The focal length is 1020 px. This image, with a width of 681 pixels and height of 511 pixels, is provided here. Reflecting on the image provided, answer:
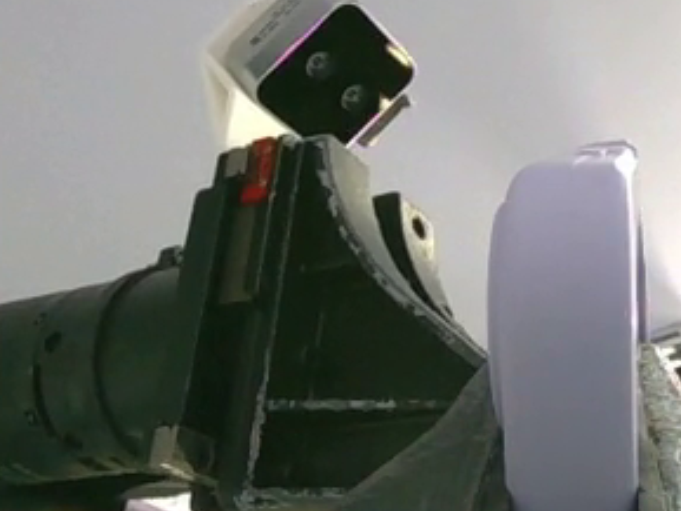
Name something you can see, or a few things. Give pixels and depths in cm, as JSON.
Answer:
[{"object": "case", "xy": [566, 415], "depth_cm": 8.7}]

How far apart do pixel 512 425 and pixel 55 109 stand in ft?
2.23

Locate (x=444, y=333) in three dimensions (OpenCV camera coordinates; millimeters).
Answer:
(25, 19, 245)

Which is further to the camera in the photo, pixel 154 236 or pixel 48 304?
pixel 154 236

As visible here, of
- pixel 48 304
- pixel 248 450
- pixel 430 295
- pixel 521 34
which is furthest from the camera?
pixel 521 34

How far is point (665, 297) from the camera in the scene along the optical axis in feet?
3.16

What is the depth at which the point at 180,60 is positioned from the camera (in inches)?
28.73

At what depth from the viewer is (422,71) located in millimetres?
777

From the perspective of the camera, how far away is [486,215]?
0.86m

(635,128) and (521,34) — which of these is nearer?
(521,34)

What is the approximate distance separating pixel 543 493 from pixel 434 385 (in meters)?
0.15

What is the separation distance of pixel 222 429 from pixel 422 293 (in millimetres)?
69

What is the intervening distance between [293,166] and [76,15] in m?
0.47

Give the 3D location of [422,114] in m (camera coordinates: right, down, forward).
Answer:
(0.066, -0.110, 0.795)

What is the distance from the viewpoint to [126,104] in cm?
73.8

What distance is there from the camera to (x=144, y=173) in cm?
76.7

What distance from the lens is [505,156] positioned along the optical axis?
0.83 meters

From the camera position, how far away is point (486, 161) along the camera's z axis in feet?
2.73
